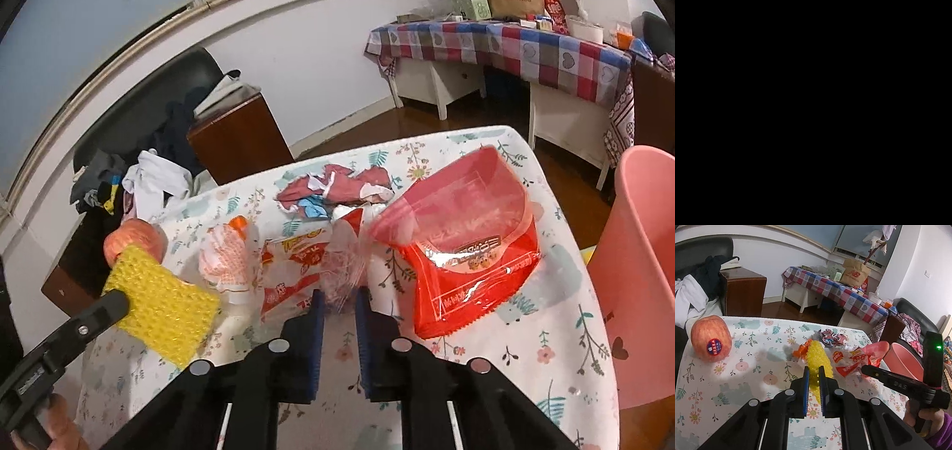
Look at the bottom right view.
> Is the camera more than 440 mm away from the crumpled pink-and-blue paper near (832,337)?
no
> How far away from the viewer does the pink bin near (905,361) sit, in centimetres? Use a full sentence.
Looking through the camera, the pink bin near (905,361) is about 42.1 cm away.
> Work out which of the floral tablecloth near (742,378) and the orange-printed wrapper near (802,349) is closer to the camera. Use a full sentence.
Comparing the floral tablecloth near (742,378) with the orange-printed wrapper near (802,349), the nearer to the camera is the floral tablecloth.
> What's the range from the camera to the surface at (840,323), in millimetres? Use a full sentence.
In camera coordinates, the surface at (840,323) has a depth of 1295 mm.
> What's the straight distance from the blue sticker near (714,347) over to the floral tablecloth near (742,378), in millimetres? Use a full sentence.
As the crow flies, the blue sticker near (714,347) to the floral tablecloth near (742,378) is 68 mm.
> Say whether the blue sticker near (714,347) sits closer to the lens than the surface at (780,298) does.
yes
